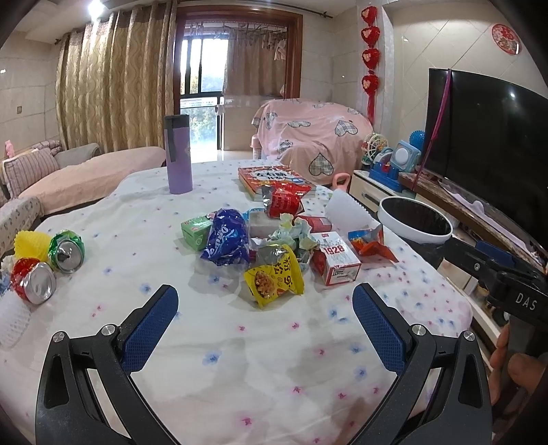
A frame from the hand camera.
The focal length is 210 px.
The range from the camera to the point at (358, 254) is 0.31 meters.
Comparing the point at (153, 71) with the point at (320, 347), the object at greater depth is the point at (153, 71).
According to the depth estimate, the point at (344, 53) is 1.67 meters from the camera.
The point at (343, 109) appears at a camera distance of 1.67 meters.
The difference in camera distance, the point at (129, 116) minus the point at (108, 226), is 1.35 meters.
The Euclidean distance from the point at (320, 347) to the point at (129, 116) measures 2.48 meters.
